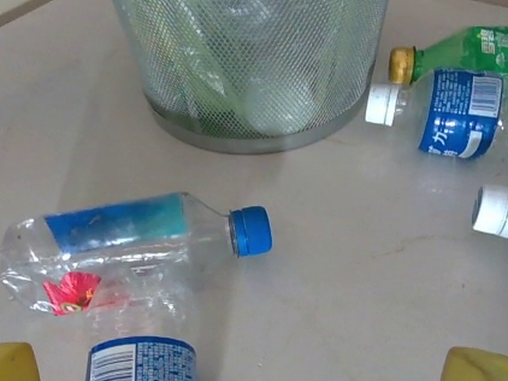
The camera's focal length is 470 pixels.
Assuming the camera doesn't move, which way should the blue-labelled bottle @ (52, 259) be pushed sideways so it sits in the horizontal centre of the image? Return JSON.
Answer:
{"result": "right"}
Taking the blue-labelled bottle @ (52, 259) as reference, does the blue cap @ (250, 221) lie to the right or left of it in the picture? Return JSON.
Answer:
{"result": "right"}
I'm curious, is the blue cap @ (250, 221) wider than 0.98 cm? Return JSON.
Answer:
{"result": true}
